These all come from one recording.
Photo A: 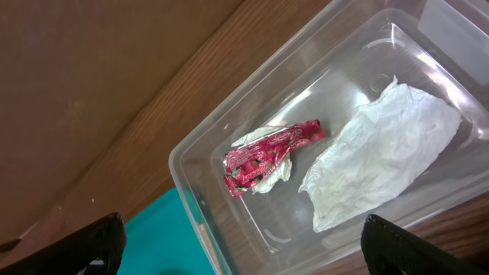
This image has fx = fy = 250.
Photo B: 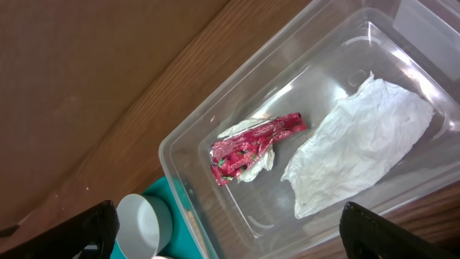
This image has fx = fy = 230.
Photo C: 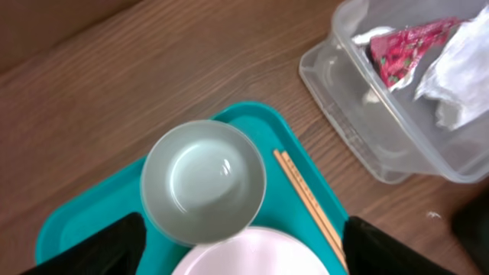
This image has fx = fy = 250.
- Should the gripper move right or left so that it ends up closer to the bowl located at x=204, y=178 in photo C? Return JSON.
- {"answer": "left"}
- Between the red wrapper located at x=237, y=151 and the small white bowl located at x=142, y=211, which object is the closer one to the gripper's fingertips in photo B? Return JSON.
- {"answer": "red wrapper"}
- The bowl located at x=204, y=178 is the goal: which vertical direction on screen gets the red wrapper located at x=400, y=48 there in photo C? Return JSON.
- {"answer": "down"}
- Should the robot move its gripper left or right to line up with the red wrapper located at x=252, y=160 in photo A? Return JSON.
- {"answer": "right"}
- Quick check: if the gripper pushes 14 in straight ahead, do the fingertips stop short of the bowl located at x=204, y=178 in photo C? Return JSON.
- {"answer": false}
